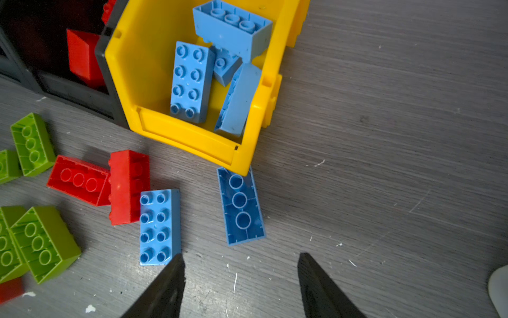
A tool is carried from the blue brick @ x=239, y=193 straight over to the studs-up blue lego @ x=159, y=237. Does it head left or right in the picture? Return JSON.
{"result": "left"}

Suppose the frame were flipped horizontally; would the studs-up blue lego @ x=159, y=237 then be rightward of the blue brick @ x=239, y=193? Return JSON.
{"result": "yes"}

